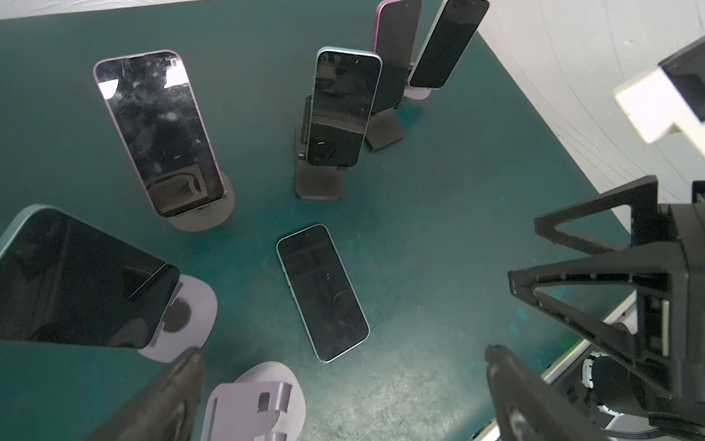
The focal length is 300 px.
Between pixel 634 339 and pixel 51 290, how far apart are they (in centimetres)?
32.9

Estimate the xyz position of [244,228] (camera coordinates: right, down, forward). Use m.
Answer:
(-0.140, 0.009, 0.388)

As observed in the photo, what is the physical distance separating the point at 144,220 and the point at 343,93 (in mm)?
276

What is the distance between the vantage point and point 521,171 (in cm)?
55.2

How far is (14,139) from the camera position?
34.5 centimetres

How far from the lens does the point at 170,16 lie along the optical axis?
459 millimetres

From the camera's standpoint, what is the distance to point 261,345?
354 millimetres

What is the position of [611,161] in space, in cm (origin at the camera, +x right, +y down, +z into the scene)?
(50.5, -11.0, 59.7)

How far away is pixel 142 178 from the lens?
287mm

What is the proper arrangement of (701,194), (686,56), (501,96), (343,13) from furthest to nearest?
(501,96) > (343,13) > (701,194) > (686,56)

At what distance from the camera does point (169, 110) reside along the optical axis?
278 millimetres

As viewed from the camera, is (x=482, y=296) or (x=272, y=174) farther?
(x=482, y=296)

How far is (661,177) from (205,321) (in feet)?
2.484

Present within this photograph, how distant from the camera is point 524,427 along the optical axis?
0.086 m

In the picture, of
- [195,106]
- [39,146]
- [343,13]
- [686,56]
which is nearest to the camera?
[686,56]

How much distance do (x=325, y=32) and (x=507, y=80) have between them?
39.5 centimetres

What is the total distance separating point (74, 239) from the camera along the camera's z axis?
19.1cm

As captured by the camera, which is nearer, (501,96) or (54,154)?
(54,154)

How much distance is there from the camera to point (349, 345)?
1.228 ft

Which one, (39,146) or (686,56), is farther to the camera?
(39,146)

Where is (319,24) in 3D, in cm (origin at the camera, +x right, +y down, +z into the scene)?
(-6.3, -34.7, 54.3)

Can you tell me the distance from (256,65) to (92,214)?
30.2cm

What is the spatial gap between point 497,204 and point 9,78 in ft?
2.355
